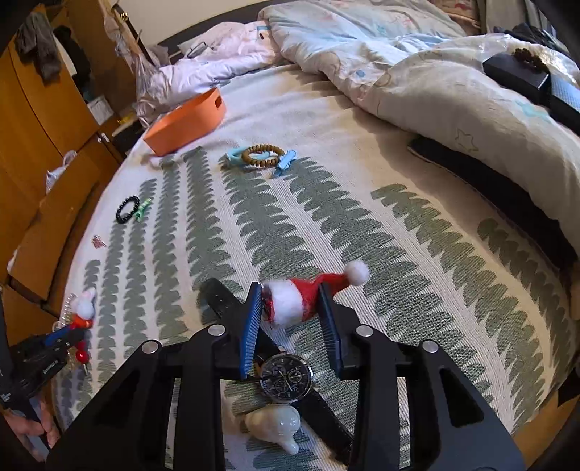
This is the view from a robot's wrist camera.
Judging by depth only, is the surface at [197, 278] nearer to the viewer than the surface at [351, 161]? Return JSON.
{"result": true}
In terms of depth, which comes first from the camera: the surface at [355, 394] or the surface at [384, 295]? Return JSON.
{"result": "surface at [355, 394]"}
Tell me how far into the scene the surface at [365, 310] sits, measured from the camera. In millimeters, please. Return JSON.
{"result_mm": 143}
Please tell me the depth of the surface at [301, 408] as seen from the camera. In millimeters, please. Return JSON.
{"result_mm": 116}
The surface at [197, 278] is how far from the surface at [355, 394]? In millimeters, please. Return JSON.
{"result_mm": 165}
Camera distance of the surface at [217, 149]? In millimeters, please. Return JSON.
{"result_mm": 349}
